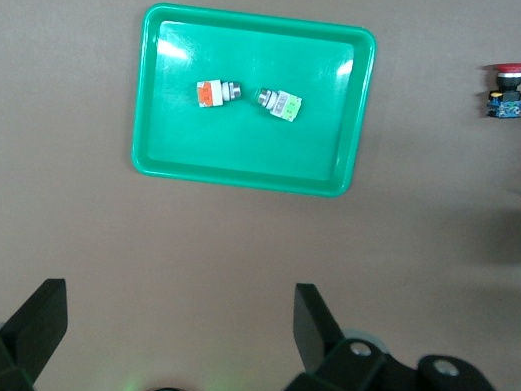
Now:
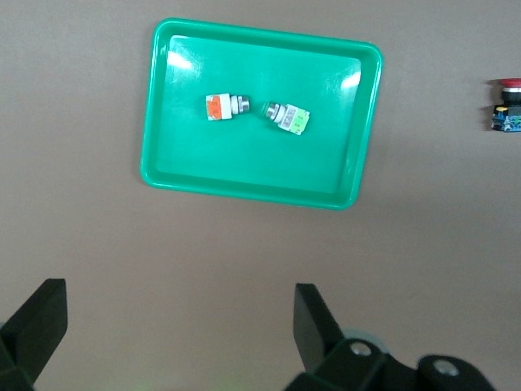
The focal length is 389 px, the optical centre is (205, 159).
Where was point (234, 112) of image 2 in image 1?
[225, 99]
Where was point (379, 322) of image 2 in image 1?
[372, 309]
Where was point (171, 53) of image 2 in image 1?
[161, 39]
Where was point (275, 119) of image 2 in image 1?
[267, 106]
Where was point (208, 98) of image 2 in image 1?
[199, 85]
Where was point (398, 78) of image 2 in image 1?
[392, 64]
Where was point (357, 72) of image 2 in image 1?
[350, 58]
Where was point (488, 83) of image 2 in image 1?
[483, 68]
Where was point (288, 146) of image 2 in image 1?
[280, 133]
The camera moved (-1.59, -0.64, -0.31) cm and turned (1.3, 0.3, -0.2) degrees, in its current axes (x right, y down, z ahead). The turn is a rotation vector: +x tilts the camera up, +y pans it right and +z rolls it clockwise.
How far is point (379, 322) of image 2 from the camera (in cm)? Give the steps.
Match in image 1: (372, 309)
Lens distortion: small
With the camera's turn undone = (372, 309) rotated by (-1.3, -0.3, 0.2) degrees = (371, 319)
Parallax in x = 371 − 379 = -8 px, too small to triangulate
Depth ≈ 66.3 cm
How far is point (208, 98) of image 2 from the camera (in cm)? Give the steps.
Match in image 1: (199, 85)
Lens distortion: small
With the camera's turn undone = (199, 85) rotated by (-1.3, -0.3, 0.2) degrees = (197, 94)
Parallax in x = 197 − 208 = -11 px
Pixels from centre = 197 − 205 = -8 px
Depth = (focal length × move right − pixels from centre × move ahead) ÷ parallax = (389 × (-1.59) − (-8) × (-0.31)) ÷ (-11) = (-618.51 − 2.48) ÷ (-11) = -620.99 ÷ (-11) = 56.5 cm
